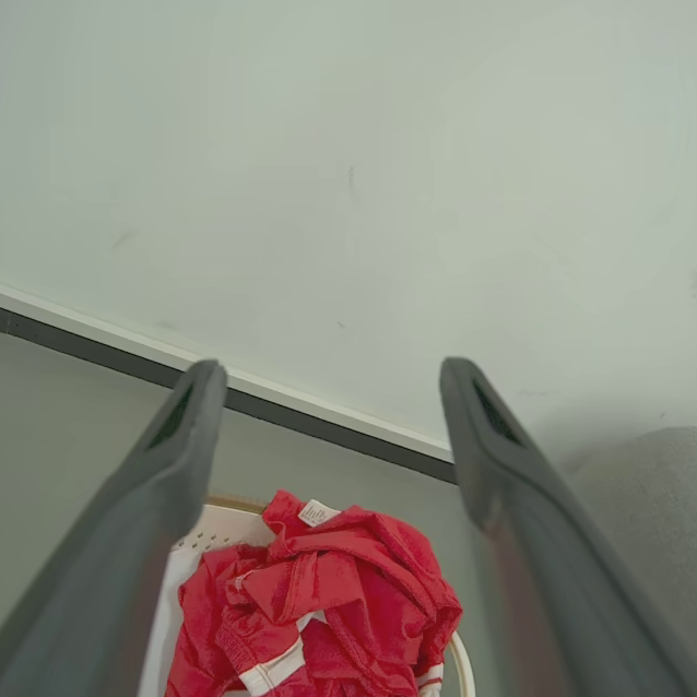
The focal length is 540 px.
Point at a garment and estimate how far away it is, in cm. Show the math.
Location: (321, 613)
Edge pixels: (179, 596), (455, 596)
Apparent size = 455 - 179 = 276 px
True size ~ 23.2 cm
Depth = focal length * true size / apparent size = 540 * 23.2 / 276 = 45.4 cm
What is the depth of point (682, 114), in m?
0.52
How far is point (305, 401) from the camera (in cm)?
73.9
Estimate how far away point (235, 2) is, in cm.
46.9
